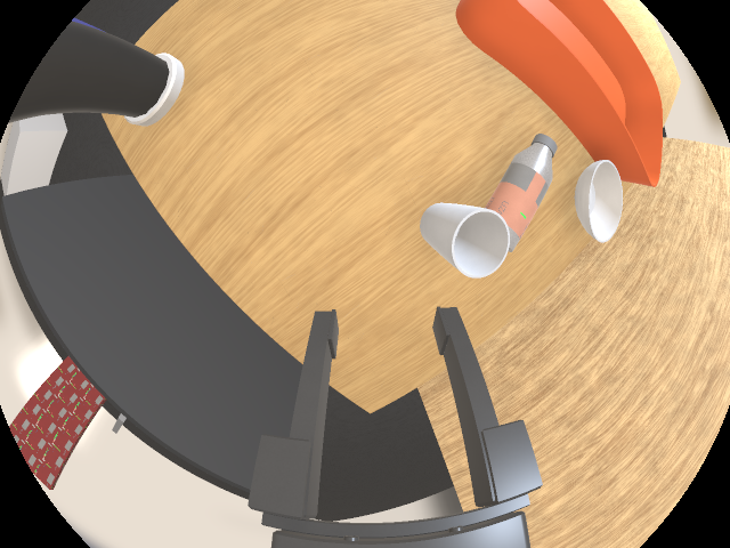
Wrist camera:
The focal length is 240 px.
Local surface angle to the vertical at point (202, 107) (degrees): 90 degrees
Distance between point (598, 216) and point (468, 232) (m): 0.269 meters
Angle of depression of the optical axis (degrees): 68 degrees
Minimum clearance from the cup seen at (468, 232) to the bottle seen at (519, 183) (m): 0.006 meters
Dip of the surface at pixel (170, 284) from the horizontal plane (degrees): 90 degrees
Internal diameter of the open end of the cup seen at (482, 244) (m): 0.051 meters
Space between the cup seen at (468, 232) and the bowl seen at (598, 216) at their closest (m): 0.176 meters
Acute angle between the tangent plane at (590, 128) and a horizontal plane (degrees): 90 degrees
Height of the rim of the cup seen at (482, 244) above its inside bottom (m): 0.080 meters
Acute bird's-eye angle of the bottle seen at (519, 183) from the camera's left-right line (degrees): 58 degrees
